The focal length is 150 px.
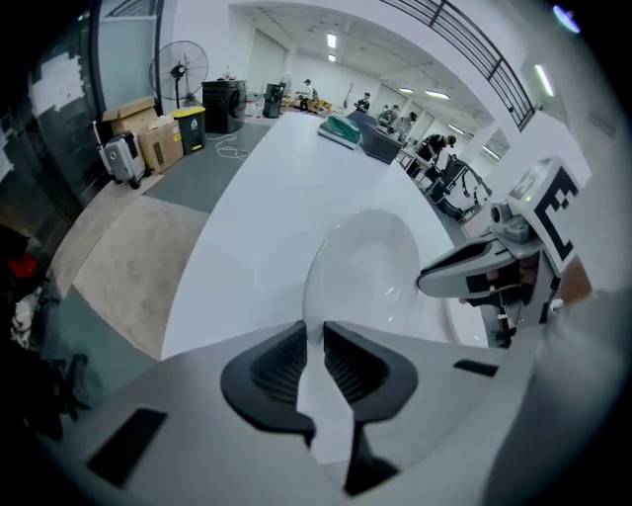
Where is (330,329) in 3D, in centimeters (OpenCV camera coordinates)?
(1.1, 5.3, 9.2)

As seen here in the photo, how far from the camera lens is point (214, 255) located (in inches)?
6.43

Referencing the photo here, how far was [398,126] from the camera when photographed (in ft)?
7.765

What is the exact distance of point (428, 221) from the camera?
14.61 inches

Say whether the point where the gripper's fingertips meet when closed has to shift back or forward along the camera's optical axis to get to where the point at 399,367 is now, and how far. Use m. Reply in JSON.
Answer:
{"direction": "back", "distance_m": 0.061}

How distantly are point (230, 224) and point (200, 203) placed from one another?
121.9 cm

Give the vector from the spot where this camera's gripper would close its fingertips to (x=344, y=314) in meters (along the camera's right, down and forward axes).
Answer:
(0.021, 0.007, 0.020)

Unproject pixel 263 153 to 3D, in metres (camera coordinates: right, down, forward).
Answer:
(-0.121, -0.234, 0.317)

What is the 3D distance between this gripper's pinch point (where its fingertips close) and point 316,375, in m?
0.076

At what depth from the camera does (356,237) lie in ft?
0.440

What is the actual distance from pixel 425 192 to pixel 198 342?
389.3 centimetres

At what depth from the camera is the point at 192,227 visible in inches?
35.06

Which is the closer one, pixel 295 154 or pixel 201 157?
pixel 295 154

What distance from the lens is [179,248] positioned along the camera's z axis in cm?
78.9

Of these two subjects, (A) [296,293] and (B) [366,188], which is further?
(B) [366,188]

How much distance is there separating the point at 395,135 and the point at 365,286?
147.33 inches

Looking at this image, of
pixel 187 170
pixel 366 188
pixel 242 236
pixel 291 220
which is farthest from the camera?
pixel 187 170

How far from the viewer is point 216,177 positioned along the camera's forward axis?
48.92 inches

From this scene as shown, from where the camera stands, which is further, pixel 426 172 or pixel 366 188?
pixel 426 172

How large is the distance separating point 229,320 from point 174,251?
1.039 meters

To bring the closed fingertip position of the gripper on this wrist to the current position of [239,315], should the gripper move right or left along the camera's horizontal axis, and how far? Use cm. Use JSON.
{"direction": "left", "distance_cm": 8.4}

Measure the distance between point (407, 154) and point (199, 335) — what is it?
390.0cm

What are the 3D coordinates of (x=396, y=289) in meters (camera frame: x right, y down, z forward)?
(0.093, 0.044, 0.152)

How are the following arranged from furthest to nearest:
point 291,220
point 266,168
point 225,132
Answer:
point 225,132 > point 266,168 > point 291,220

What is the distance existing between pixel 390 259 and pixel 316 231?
116mm

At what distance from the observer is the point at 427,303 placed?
21.1cm

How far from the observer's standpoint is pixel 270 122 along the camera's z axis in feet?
10.013
